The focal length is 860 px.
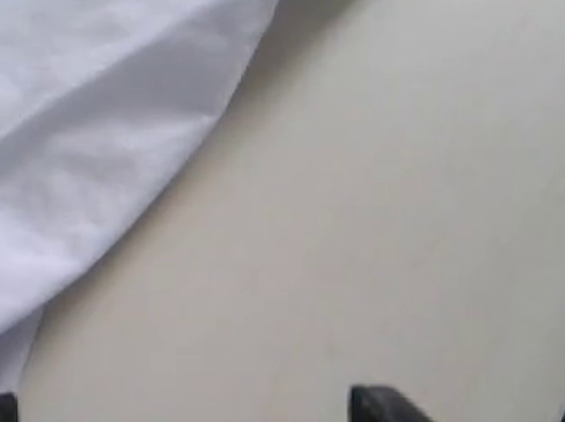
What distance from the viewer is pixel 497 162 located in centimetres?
32.3

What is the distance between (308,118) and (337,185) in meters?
0.027

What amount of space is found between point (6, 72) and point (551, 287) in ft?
0.656

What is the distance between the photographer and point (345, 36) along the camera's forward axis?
33.1 cm

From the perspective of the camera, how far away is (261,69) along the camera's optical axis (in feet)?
1.059

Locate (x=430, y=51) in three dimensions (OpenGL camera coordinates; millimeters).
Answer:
(54, 59, -333)

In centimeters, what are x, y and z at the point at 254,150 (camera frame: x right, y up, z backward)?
(-1.0, 2.2, -31.2)

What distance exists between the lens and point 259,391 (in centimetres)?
28.7

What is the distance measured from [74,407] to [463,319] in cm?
13.4

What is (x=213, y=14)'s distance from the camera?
29.8 cm

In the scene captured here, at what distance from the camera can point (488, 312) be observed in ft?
1.004

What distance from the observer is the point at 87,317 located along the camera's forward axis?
286mm

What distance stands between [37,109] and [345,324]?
0.414 feet

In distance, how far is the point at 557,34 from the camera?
342 millimetres

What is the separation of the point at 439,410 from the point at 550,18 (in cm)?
15.4

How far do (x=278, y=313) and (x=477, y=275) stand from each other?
2.76 inches

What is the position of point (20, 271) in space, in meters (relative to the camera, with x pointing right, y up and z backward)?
(-0.085, -0.020, -0.273)

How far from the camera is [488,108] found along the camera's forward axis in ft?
1.081
